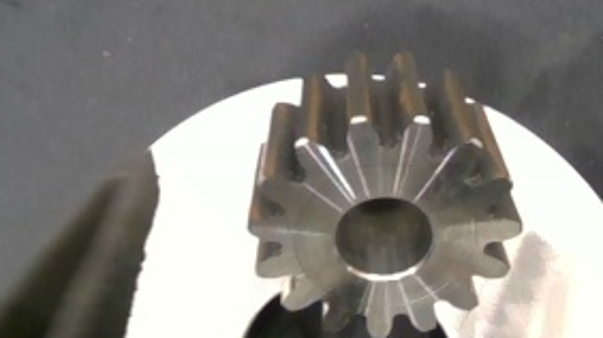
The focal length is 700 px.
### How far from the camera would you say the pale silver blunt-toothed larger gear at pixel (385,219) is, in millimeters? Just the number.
115

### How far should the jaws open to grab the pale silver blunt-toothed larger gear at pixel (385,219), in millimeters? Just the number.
40

